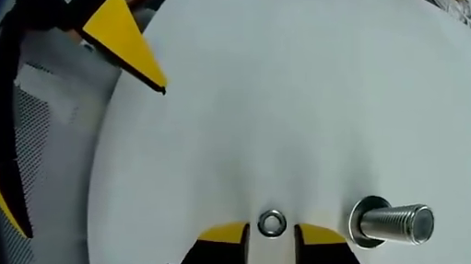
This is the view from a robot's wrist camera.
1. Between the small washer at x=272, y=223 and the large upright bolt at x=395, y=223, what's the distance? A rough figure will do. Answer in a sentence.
A straight line from the small washer at x=272, y=223 to the large upright bolt at x=395, y=223 would be 0.08 meters long.
